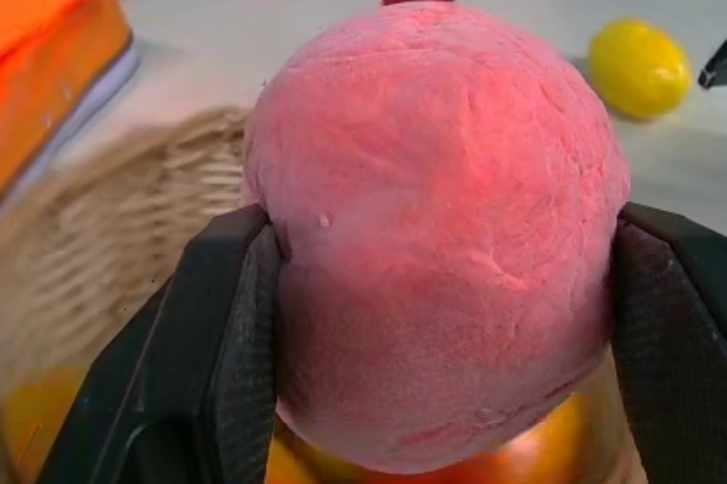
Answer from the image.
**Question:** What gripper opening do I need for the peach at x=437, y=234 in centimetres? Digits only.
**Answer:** 4.5

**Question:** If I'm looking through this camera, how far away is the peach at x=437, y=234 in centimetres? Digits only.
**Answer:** 8.2

